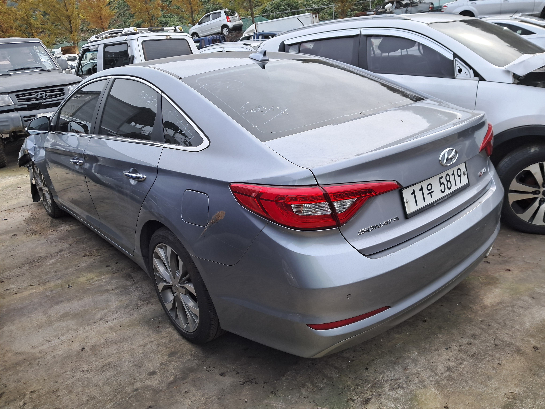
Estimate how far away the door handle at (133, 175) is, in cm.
218.3
